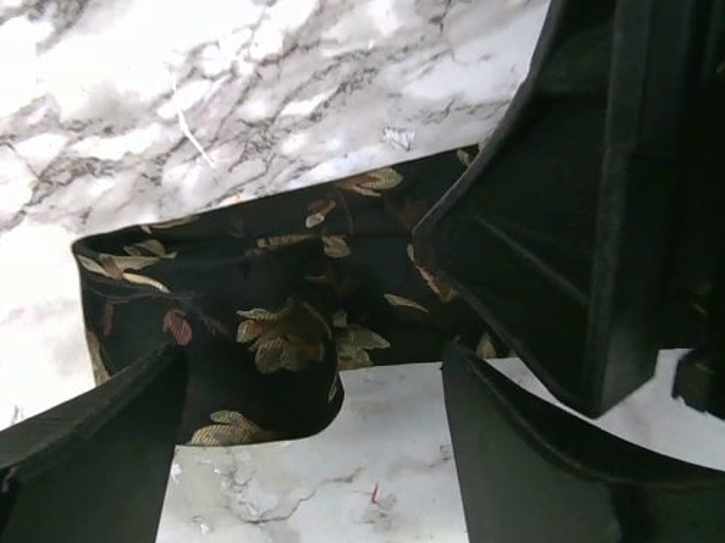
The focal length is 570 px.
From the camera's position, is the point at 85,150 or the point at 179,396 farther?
the point at 85,150

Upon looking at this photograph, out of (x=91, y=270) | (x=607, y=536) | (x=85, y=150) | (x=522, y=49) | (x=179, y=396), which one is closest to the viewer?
(x=607, y=536)

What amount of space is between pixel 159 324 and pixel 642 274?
12.4 cm

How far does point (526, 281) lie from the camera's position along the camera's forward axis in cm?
13.3

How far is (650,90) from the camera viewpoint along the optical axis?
0.254ft

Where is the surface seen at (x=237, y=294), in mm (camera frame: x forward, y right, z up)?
(154, -34, -6)

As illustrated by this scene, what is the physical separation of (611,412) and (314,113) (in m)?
0.15

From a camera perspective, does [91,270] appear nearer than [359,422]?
Yes

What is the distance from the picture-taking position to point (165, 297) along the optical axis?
0.16 metres

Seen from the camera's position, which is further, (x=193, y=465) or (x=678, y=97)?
(x=193, y=465)

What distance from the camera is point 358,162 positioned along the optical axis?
210 mm

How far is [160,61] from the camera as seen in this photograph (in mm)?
220

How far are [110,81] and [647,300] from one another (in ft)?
0.69

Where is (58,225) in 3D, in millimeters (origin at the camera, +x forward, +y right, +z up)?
(231, -127, 19)

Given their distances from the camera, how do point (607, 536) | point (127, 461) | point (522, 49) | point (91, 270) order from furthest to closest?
point (522, 49) → point (91, 270) → point (127, 461) → point (607, 536)

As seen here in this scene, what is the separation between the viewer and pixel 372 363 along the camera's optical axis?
209 mm

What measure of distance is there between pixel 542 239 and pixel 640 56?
0.05 m

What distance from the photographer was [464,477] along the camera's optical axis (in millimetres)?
127

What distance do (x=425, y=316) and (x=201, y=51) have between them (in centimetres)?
13.3

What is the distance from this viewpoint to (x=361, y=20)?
0.21 metres

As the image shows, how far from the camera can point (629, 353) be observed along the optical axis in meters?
0.10

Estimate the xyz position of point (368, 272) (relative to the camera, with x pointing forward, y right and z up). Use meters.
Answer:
(0.200, 0.002, -0.001)

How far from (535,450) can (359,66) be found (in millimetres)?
163
